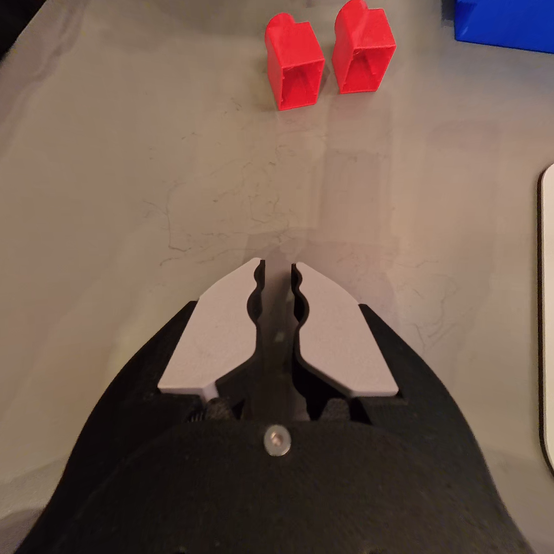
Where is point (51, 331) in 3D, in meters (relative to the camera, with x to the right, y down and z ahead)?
(-0.135, 0.033, 0.139)

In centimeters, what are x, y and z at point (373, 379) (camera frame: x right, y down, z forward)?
(2.8, 3.0, 6.7)

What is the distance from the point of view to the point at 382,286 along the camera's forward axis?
0.153 metres

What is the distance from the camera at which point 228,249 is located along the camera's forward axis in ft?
0.512

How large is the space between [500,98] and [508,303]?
0.575 feet

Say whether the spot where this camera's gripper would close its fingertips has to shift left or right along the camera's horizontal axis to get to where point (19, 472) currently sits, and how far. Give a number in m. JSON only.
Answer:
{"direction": "left", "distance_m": 0.135}

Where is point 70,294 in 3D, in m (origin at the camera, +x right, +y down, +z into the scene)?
(-0.129, 0.011, 0.145)

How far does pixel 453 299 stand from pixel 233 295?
144mm

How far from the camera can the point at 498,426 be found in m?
0.134

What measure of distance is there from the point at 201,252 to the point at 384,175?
0.145 m

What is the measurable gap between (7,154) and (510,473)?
38.0 cm

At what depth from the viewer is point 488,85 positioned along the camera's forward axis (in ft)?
0.648

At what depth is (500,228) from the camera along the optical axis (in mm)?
165

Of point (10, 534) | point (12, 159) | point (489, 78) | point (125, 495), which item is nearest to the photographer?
point (125, 495)

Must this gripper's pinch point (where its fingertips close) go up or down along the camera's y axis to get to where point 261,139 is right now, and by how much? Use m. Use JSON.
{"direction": "up", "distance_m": 0.098}

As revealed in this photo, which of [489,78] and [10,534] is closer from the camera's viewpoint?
[10,534]

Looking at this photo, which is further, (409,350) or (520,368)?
(520,368)

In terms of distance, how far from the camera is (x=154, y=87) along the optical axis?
18.6 centimetres

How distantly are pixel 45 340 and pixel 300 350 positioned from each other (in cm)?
15.9

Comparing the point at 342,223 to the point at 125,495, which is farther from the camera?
the point at 342,223

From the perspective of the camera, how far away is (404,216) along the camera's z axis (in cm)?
16.6

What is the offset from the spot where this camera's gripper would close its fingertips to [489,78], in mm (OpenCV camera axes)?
(182, -164, 55)

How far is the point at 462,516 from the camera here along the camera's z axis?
0.133ft

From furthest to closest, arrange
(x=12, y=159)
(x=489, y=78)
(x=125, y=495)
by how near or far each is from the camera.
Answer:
1. (x=489, y=78)
2. (x=12, y=159)
3. (x=125, y=495)

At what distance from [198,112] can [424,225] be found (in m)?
0.190

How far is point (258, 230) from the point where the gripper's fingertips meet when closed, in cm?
3.2

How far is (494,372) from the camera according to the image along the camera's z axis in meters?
0.141
